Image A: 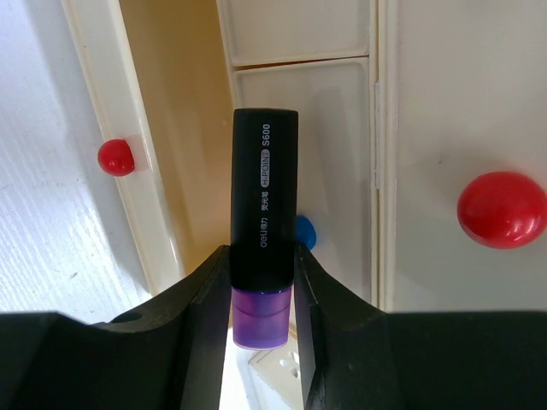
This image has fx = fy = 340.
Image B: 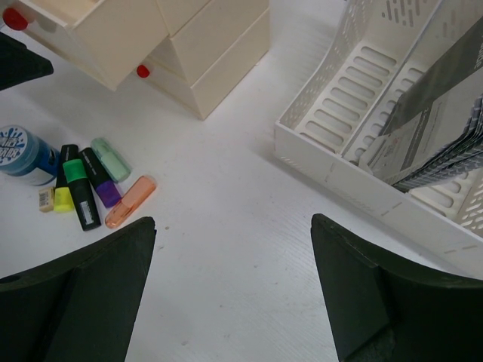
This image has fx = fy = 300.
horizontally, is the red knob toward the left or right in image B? Left
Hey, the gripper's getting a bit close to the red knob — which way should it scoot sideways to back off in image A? Left
